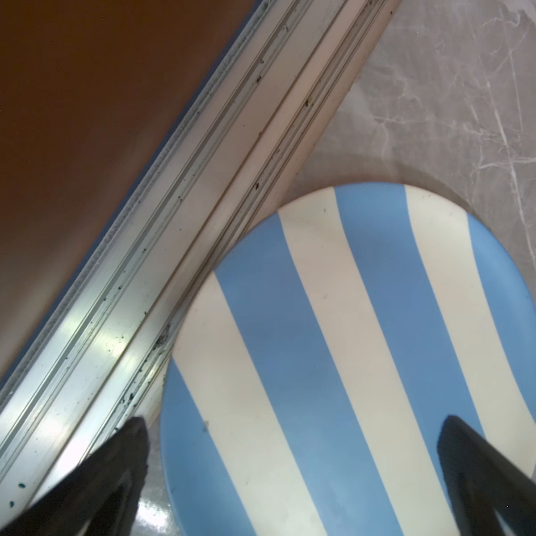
The striped plate at pixel [341, 347] is positioned to the gripper's right.
Looking down the gripper's axis, the fingertips are behind the striped plate at pixel [341, 347] by 2 inches.
